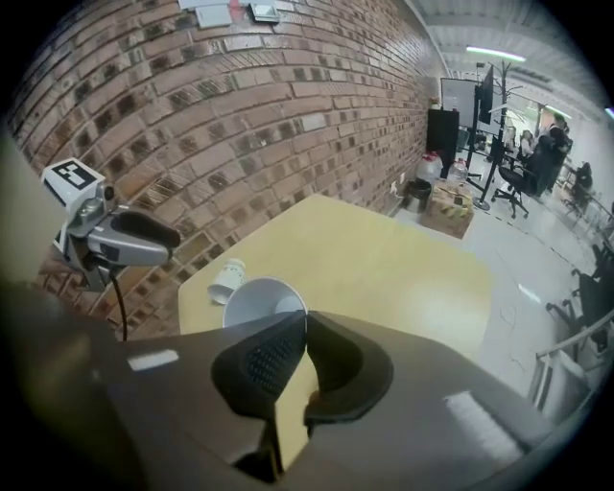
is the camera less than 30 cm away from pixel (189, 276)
no
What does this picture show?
A wide-angle view over a gripper shows a yellowish table with white objects on it beside a brick wall, another gripper-like device with a black-and-white marker on the left, and an office area in the background.
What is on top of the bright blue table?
The table is yellowish, not blue, and it has a white cup-like container and a smaller white object on it.
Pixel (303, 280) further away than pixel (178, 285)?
no
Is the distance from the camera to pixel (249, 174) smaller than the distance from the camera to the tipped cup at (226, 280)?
no
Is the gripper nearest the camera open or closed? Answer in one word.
Closed
